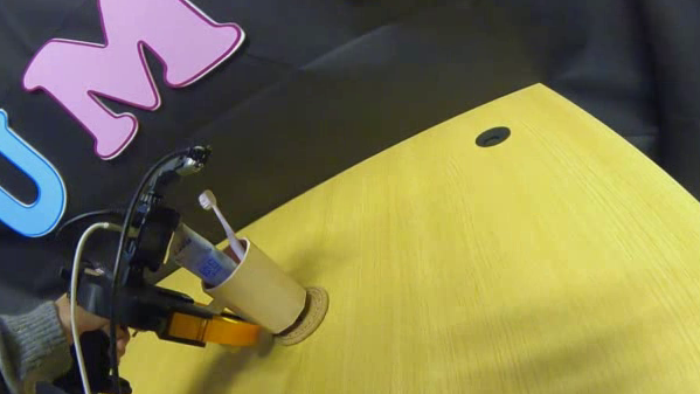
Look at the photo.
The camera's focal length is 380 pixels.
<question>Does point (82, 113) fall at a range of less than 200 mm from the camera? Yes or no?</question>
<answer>no</answer>
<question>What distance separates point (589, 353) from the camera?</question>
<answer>I'd say 187 mm.</answer>
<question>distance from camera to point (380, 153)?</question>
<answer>I'd say 684 mm.</answer>
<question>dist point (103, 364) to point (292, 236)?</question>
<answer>About 388 mm apart.</answer>
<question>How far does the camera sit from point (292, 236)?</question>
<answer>Somewhere near 619 mm.</answer>
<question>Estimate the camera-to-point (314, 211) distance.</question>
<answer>About 644 mm from the camera.</answer>
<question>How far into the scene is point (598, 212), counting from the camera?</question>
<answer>It's roughly 281 mm from the lens.</answer>
